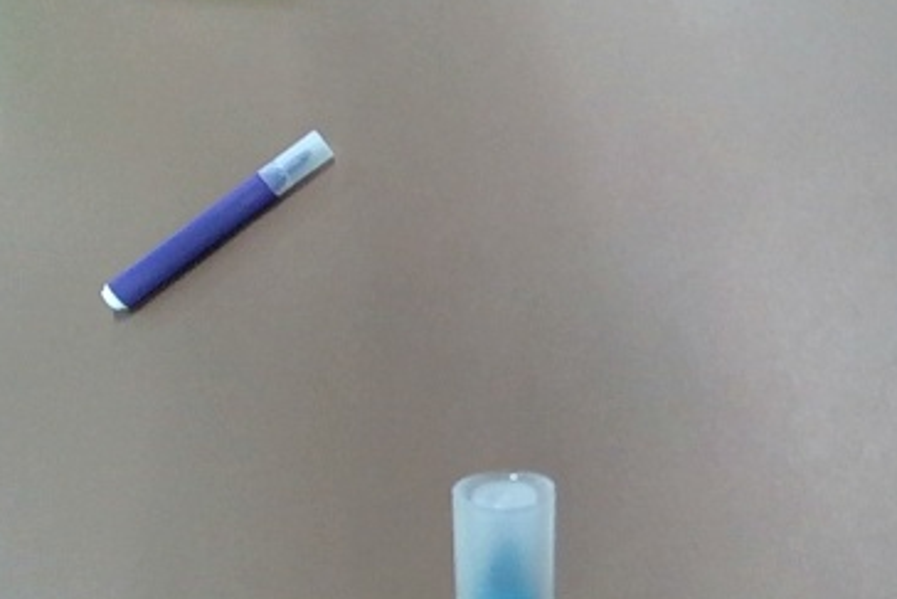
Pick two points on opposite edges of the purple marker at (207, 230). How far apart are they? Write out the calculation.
Real size ~ 13.1 cm
Endpoints: (108, 305), (325, 143)
Apparent size = sqrt((325 - 108)**2 + (305 - 143)**2) = 271 px
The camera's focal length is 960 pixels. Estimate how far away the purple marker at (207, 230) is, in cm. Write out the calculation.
Depth = focal length * real size / apparent size = 960 * 13.1 / 271 = 46.4 cm
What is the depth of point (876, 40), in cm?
41.1
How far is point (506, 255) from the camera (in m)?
0.415
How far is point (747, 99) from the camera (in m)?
0.416
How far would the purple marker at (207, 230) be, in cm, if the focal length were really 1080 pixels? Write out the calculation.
Depth = focal length * real size / apparent size = 1080 * 13.1 / 271 = 52.2 cm
